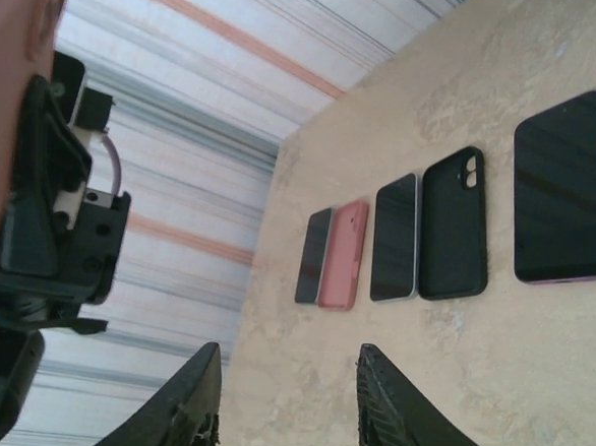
Which is closer to the camera if you compare the pink case at (x=0, y=99) and the phone at (x=564, y=190)? Return JSON.
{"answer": "pink case"}
Is the spot at (x=572, y=267) or is the spot at (x=269, y=367) the farther one from the camera? Return JSON.
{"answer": "spot at (x=269, y=367)"}
Looking at this photo, what's the depth of the black case at (x=453, y=223) in millimetres? Return JSON.
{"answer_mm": 398}
Please tell me the depth of the spot at (x=495, y=106) as seen from the camera. Report lengths in millimetres. Return JSON.
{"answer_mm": 405}
Length of the straight line joining the pink case at (x=0, y=99) and the black case at (x=453, y=223) in millimetres? Return JSON.
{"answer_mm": 373}
If I drew a straight line from the phone at (x=564, y=190) to the spot at (x=572, y=267), how long would it be in millimetres? Return JSON.
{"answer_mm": 61}
Work out which of the spot at (x=3, y=325) and the spot at (x=383, y=6) is closer to the camera. Return JSON.
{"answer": "spot at (x=3, y=325)"}
